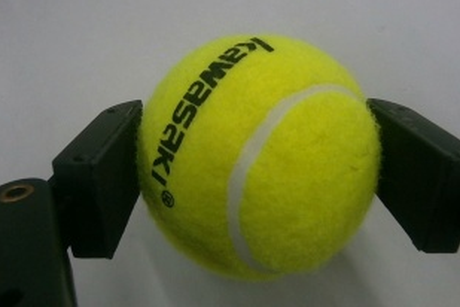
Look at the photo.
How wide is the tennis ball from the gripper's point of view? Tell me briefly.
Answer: Roughly 6.2 centimeters.
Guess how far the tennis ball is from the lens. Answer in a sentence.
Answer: It's 6.8 centimeters away.
